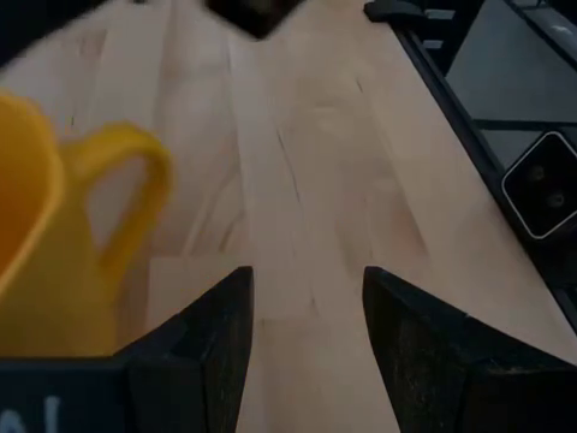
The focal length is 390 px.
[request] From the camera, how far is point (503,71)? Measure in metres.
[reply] ~2.123 m.
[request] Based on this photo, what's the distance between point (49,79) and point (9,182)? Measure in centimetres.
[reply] ~16.6 cm.
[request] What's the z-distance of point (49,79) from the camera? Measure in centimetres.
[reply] ~24.7 cm.
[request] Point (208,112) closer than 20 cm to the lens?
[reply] No.
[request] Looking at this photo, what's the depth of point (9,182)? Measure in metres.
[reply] ~0.118 m.
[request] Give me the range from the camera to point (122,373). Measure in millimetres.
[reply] ~34 mm.
